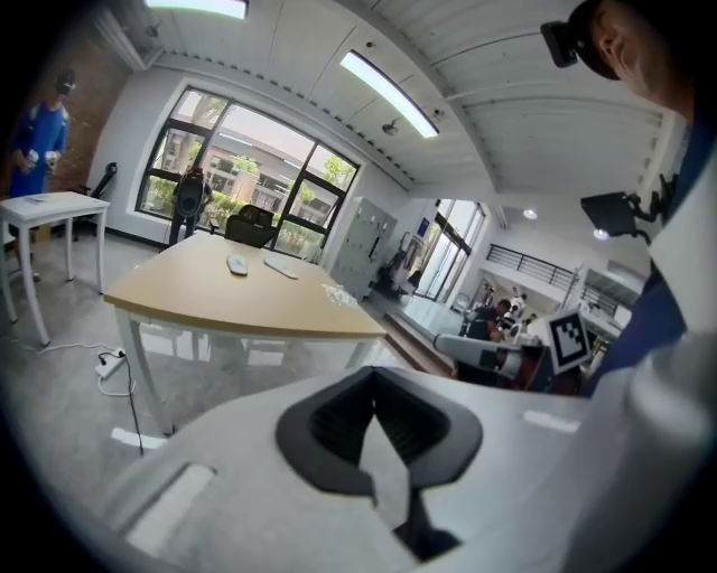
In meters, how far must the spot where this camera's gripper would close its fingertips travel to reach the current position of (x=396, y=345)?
2.080

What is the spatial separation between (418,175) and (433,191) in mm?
446

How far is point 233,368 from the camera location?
87.1 cm

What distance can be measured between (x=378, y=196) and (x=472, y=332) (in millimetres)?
2965

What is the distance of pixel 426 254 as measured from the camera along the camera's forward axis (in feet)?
16.145

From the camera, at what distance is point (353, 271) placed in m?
2.978

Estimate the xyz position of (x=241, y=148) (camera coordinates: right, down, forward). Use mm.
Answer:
(-1954, -2126, 1863)

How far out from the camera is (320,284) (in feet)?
3.281

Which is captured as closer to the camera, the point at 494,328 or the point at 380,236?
the point at 494,328

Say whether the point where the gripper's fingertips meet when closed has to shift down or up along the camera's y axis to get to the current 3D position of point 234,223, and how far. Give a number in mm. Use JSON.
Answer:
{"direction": "up", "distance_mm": 568}

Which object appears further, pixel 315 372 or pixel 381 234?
pixel 381 234

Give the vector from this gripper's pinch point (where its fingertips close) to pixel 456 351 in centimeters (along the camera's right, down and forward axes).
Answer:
(9.5, 2.6, 5.8)

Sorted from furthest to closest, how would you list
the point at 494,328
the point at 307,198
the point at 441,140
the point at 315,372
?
the point at 307,198 > the point at 494,328 > the point at 441,140 > the point at 315,372

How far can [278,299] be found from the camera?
23.78 inches

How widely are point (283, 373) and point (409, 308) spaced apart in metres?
3.041

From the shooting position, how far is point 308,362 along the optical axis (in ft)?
4.162

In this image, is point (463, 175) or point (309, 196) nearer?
point (463, 175)

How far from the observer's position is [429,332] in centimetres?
258.7

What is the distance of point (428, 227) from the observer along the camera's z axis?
4.141 metres

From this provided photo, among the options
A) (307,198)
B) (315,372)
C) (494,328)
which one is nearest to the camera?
(315,372)

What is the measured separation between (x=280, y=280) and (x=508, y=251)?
8.308 metres

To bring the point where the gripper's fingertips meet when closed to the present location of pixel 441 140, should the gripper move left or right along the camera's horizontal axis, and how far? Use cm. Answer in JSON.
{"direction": "right", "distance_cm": 100.6}

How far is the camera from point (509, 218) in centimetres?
573.5

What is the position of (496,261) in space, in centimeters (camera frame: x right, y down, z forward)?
(567.9, -90.7, 613.3)

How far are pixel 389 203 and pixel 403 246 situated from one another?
98.7 cm

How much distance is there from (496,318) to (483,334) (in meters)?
0.377

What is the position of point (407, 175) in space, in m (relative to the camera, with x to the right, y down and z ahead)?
(0.880, -2.249, 3.111)
